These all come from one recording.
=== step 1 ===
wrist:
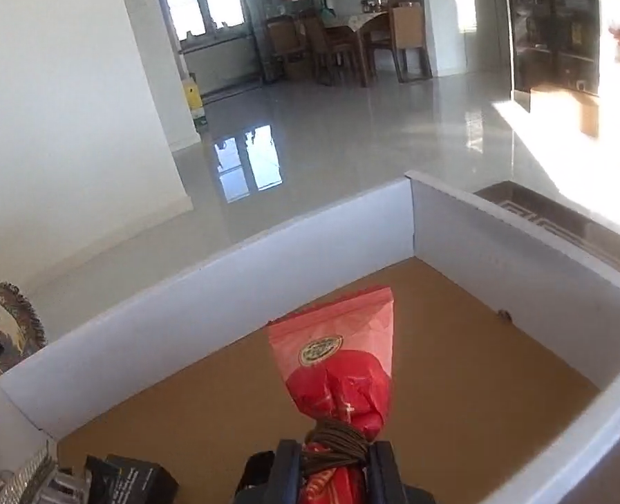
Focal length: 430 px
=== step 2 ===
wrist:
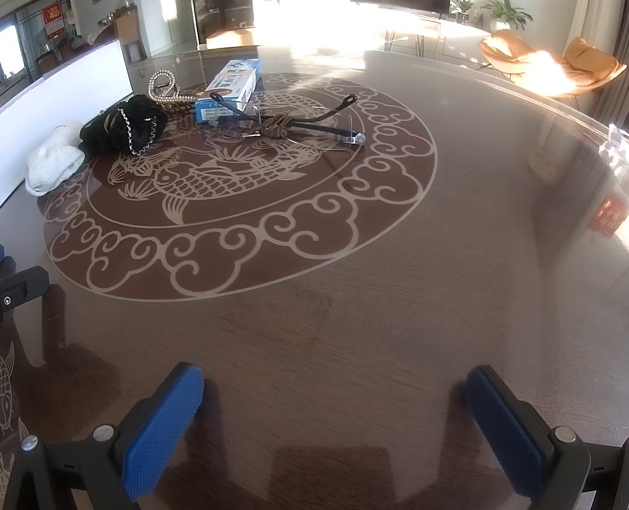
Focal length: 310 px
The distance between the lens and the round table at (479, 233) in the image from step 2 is sixteen centimetres.
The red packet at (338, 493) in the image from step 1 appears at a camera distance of nine centimetres.
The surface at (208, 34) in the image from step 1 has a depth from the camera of four hundred sixty-five centimetres.
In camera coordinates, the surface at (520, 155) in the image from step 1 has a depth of two hundred twenty-one centimetres.
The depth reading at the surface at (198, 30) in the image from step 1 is four hundred fifty-nine centimetres.
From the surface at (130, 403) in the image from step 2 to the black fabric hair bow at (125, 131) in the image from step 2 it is twenty-two centimetres.
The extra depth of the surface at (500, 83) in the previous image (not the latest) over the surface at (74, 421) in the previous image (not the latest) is three hundred twenty-two centimetres.
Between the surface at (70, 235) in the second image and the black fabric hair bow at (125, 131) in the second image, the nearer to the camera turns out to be the surface at (70, 235) in the second image.
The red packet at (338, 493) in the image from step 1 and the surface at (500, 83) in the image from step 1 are four hundred twenty-eight centimetres apart.
